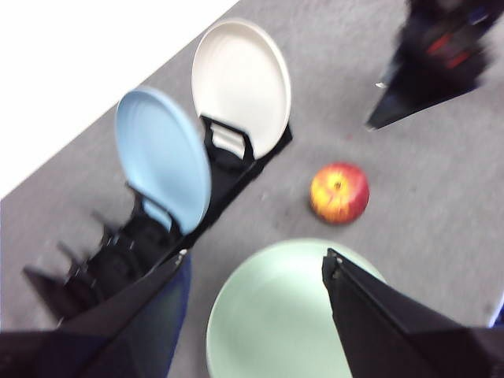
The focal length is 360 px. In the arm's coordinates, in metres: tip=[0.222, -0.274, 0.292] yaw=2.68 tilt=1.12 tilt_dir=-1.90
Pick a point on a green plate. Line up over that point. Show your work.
Green plate: pixel (276, 316)
Where the gripper would land: below the image
Error right in the image ≈ -0.059 m
Error up in the image ≈ 0.103 m
Image right, in the arm's axes = (cos(yaw), sin(yaw)) = (cos(2.68), sin(2.68)) = (-0.895, 0.445)
Image up, in the arm's axes = (-sin(yaw), cos(yaw)) = (-0.445, -0.895)
Move = error right * image right + error up * image up = -0.059 * (-0.895, 0.445) + 0.103 * (-0.445, -0.895) = (0.007, -0.118) m
New position = tip + move = (0.222, -0.274) + (0.007, -0.118) = (0.229, -0.392) m
Distance to move = sqrt(0.007^2 + (-0.118)^2) = 0.118 m
Lined up before moving (within 0.02 m)? 0.118 >= 0.02, so no
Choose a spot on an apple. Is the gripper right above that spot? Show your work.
Apple: pixel (339, 193)
Where the gripper would land: below the image
Error right in the image ≈ 0.038 m
Error up in the image ≈ 0.212 m
Image right, in the arm's axes = (cos(yaw), sin(yaw)) = (cos(2.68), sin(2.68)) = (-0.895, 0.445)
Image up, in the arm's axes = (-sin(yaw), cos(yaw)) = (-0.445, -0.895)
Move = error right * image right + error up * image up = 0.038 * (-0.895, 0.445) + 0.212 * (-0.445, -0.895) = (-0.128, -0.173) m
New position = tip + move = (0.222, -0.274) + (-0.128, -0.173) = (0.094, -0.447) m
Distance to move = sqrt((-0.128)^2 + (-0.173)^2) = 0.215 m
Lined up (within 0.02 m)? 0.215 >= 0.02, so no
